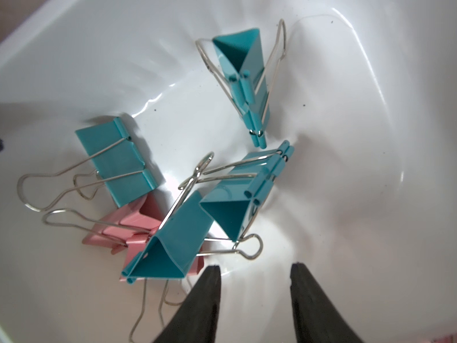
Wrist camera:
Input: If the picture stays fixed, which way must the frame move to put the teal binder clip @ (121, 172) in the centre, left or right?
Output: left
Input: In the camera view, which side of the teal binder clip @ (121, 172), left or right, faces toward the gripper?
Output: right
Input: Would a gripper entering from the right border of the photo reach the pink clip @ (139, 214) sooner than one entering from the left border?
Output: no
Input: Is the pink clip @ (139, 214) lost if only the left half of the frame is kept?
Output: no
